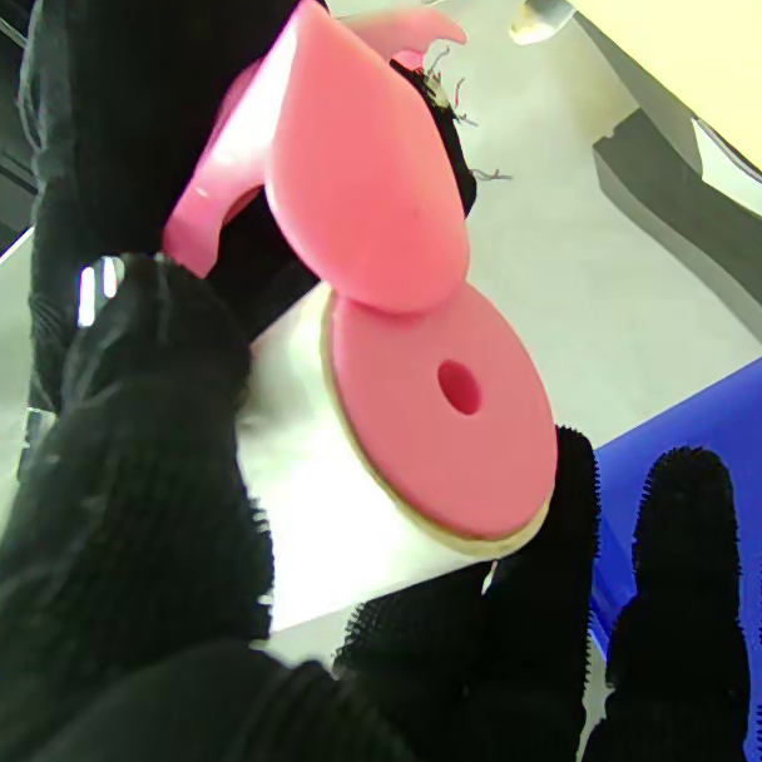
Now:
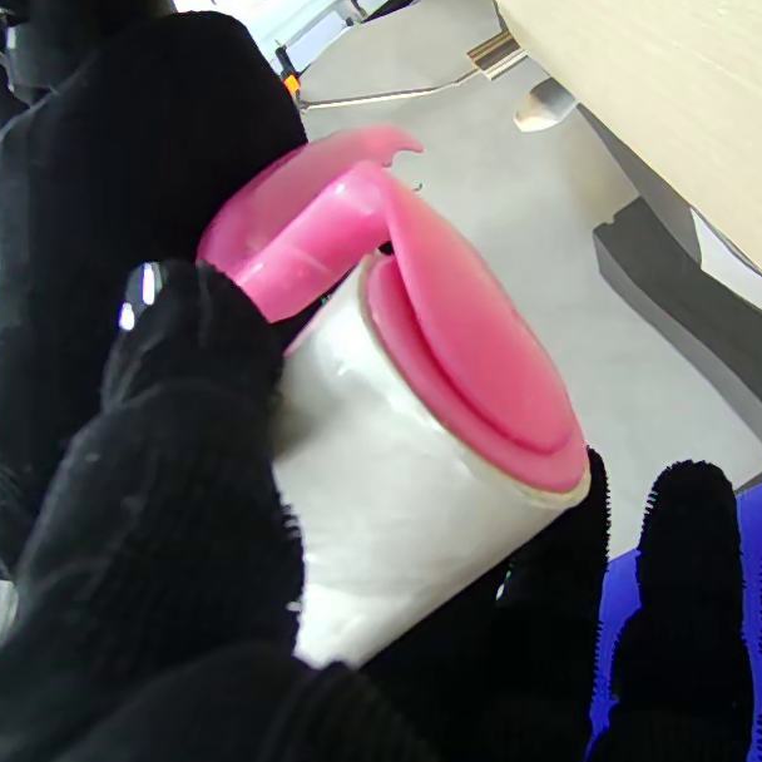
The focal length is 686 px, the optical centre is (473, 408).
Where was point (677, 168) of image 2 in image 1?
[676, 70]
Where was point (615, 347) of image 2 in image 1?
[617, 262]
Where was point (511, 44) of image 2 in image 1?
out of view
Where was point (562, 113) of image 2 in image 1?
[558, 23]
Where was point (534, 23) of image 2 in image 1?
out of view
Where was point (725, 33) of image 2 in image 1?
out of view
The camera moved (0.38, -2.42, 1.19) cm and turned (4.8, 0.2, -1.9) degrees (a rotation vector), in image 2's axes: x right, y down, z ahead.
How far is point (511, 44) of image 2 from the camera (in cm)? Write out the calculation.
In image 1: out of view, so can't triangulate
Depth by eye ≈ 85.9 cm
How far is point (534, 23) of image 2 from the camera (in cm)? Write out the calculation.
In image 1: out of view, so can't triangulate
Depth by eye ≈ 69.7 cm
